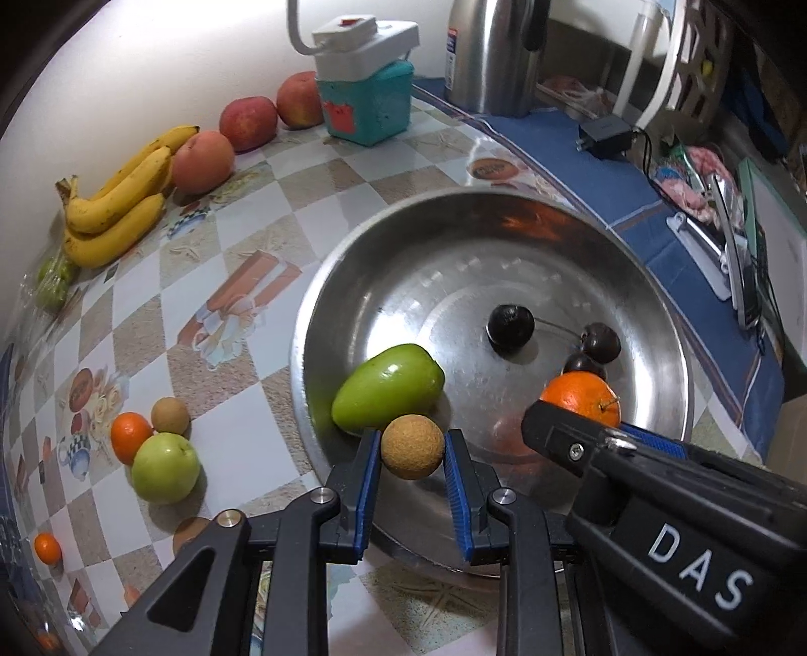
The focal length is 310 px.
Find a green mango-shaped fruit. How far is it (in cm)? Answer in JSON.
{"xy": [402, 381], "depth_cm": 13.6}
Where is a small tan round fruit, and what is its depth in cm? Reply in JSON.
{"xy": [413, 442], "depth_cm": 11.0}
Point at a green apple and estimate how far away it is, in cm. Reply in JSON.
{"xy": [166, 468], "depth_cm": 11.9}
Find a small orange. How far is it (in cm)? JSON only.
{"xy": [581, 392], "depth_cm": 10.9}
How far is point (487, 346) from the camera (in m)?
0.179
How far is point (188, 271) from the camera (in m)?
0.204
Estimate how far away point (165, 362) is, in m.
0.174
